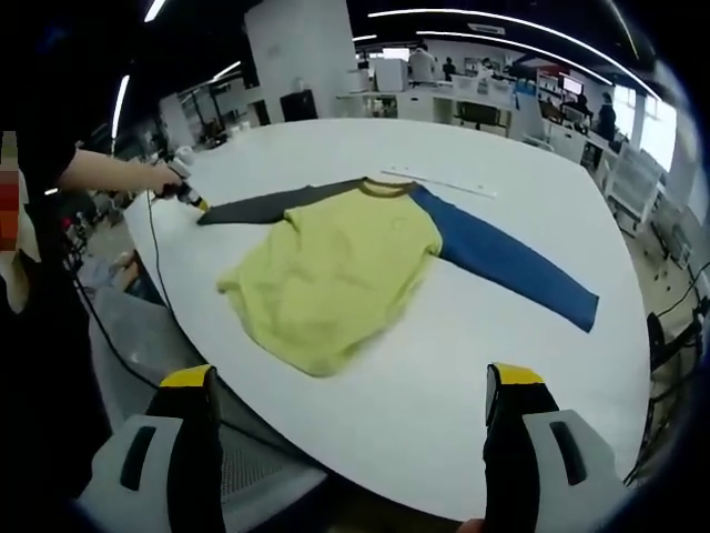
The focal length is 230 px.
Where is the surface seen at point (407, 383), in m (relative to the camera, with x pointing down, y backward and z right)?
(0.132, -0.236, 0.063)

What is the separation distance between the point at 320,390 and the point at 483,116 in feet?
11.070

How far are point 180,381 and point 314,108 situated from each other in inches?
124.60

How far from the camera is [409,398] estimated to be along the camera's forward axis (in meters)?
0.225

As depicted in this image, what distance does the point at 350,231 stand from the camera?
0.420 meters

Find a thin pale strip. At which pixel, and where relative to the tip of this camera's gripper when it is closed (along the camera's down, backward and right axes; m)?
(444, 183), offset (-0.253, -0.380, 0.210)

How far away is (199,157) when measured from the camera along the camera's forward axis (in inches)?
50.69

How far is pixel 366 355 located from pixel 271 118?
3.703 meters

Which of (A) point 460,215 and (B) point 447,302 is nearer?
(B) point 447,302

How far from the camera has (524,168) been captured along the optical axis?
546 millimetres

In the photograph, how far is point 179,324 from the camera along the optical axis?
33.6cm

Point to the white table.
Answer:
[566, 361]

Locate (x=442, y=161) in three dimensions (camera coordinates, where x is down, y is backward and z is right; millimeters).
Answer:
(-302, -594, 261)

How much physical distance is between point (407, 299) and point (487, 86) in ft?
7.913

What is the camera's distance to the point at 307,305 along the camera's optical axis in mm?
325

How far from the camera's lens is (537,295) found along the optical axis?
0.890 ft

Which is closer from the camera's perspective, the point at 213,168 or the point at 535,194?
the point at 535,194

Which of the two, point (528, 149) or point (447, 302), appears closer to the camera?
point (447, 302)

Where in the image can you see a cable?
[158, 259]

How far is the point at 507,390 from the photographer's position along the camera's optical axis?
68 mm
